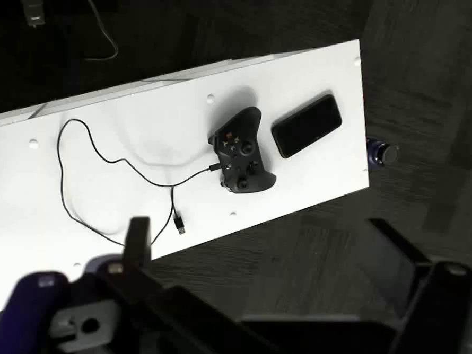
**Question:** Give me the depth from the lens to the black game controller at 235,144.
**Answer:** Approximately 65.9 centimetres

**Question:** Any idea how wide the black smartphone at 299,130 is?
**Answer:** Approximately 6.8 centimetres

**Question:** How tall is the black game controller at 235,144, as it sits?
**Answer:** Approximately 5.4 centimetres

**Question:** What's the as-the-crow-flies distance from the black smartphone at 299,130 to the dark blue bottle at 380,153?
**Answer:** Approximately 75.3 centimetres

